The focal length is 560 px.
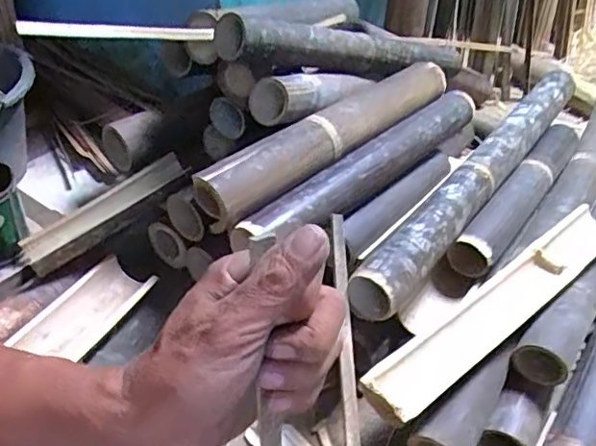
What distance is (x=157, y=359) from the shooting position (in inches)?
10.65

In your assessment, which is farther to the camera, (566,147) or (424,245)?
(566,147)

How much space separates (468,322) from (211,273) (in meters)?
0.49

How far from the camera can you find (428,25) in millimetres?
1735

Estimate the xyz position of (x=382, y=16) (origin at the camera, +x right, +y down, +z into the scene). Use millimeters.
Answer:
(223, -547, 1493)

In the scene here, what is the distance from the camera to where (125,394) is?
274mm

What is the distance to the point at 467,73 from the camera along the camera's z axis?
4.277 feet

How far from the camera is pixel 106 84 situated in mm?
1010

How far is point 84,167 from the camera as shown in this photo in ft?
3.02

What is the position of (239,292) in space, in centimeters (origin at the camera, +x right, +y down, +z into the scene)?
(-2.8, 3.3, 26.9)

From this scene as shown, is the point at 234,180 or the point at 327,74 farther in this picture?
the point at 327,74

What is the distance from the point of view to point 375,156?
0.74 metres

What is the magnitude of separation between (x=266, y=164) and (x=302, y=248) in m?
0.38

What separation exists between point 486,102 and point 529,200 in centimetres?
57.1

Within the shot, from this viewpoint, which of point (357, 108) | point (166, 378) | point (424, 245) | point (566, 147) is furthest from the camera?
point (566, 147)

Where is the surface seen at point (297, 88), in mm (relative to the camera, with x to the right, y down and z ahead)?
(-1, -174, 731)

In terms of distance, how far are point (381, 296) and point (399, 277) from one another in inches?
1.15

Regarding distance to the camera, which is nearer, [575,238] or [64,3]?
[575,238]

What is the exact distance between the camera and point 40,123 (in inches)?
38.18

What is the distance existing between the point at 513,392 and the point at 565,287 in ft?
0.49

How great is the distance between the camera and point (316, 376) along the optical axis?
0.29 meters

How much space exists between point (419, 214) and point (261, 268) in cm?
47.7

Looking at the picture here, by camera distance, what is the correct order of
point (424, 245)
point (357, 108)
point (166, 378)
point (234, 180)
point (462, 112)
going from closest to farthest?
point (166, 378), point (234, 180), point (424, 245), point (357, 108), point (462, 112)
